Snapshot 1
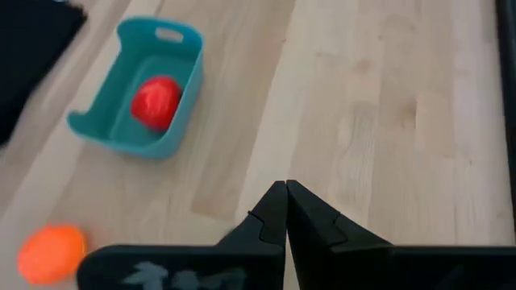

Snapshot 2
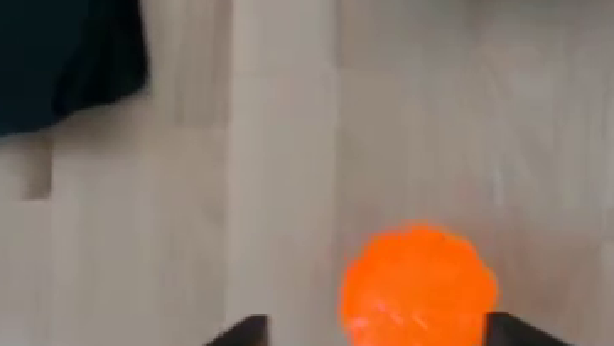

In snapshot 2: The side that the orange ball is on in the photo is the right.
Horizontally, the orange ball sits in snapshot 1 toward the left.
